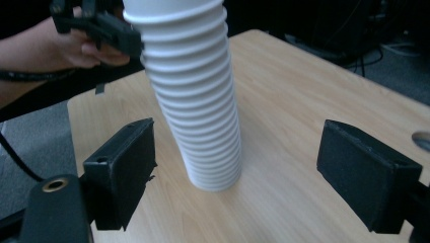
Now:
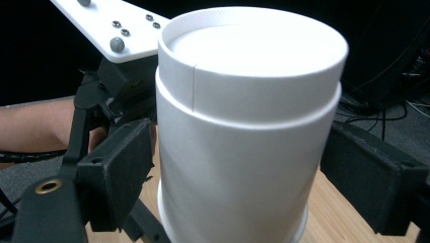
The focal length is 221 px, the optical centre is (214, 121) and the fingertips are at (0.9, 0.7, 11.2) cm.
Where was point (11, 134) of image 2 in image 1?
[17, 51]
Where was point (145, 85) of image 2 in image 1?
out of view
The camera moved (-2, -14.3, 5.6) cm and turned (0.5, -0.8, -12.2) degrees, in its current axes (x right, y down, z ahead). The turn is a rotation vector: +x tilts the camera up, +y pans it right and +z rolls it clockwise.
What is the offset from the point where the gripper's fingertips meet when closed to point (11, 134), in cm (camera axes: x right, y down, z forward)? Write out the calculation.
Same point in image 1: (17, 51)
Lens distortion: small
Without the rotation = (17, 51) rotated by (-0.5, 0.8, 12.2) degrees = (42, 15)
Disparity in y = 15 − 134 = -119 px
Pixels from centre = 15 − 121 = -106 px
Depth = (focal length × move down − pixels from centre × move ahead) ÷ disparity = (221 × (-14.3) − (-106) × 5.6) ÷ (-119) = (-3160.3 − (-593.6)) ÷ (-119) = -2566.7 ÷ (-119) = 21.6 cm
Right of the camera ≈ -20.0 cm
Down from the camera ≈ 1.3 cm
Offset = (right, down, depth) − fingertips = (-20.0, 1.3, 21.6) − (0.9, 0.7, 11.2) = (-20.9, 0.6, 10.4) cm
Between the fingers? no
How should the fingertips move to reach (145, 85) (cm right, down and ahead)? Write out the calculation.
Same point in image 1: out of view, so can't triangulate
Depth ≈ 14.9 cm
Right of the camera = (x − centre x) × depth ÷ focal length = (145 − 214) × 14.9 ÷ 221 = -4.7 cm
Down from the camera = (y − centre y) × depth ÷ focal length = (85 − 121) × 14.9 ÷ 221 = -2.4 cm
Offset = (right, down, depth) − fingertips = (-4.7, -2.4, 14.9) − (0.9, 0.7, 11.2) = (-5.6, -3.1, 3.7) cm
Between the fingers? no
